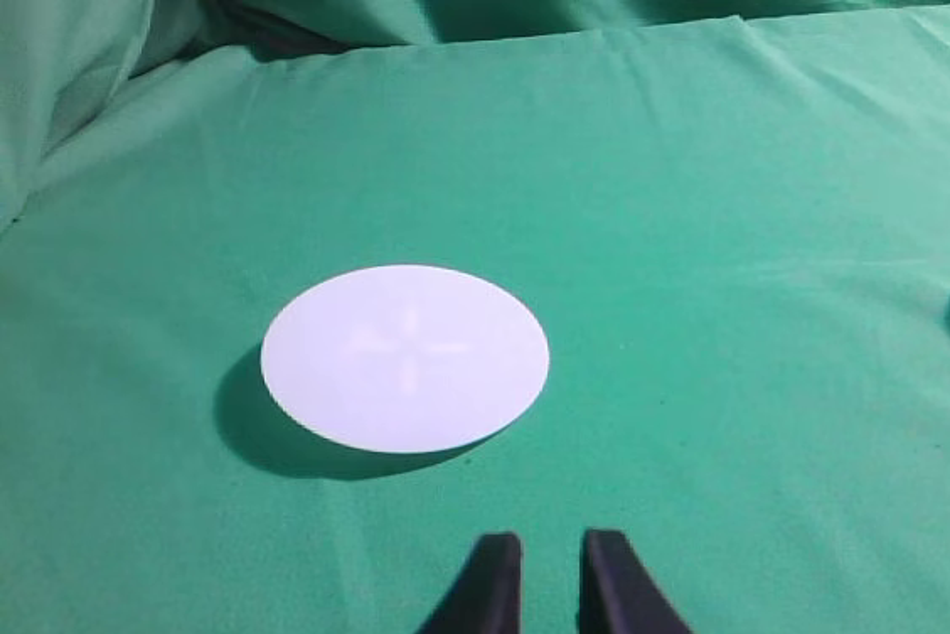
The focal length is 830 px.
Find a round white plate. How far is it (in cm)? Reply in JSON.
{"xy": [398, 358], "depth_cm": 34.1}
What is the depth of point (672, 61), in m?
0.596
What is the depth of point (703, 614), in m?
0.251
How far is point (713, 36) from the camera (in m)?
0.631
